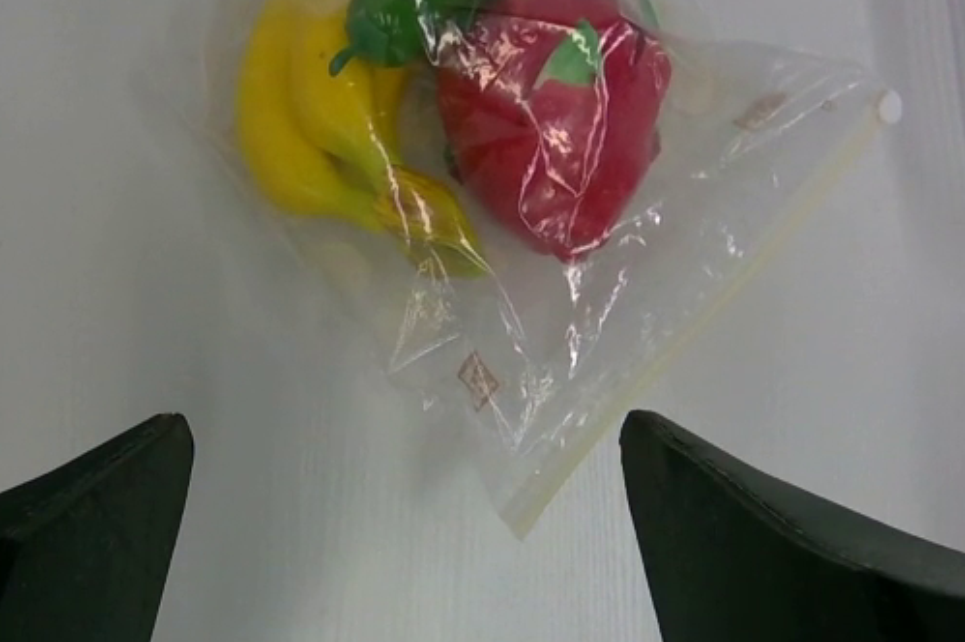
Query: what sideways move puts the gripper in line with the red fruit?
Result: right: 5.5cm
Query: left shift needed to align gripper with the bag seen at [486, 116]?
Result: no
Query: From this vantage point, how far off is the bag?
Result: approximately 29.0cm
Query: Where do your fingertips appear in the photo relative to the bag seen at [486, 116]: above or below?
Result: below
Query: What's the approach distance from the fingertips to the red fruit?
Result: approximately 17.2cm
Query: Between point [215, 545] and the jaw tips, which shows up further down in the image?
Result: point [215, 545]
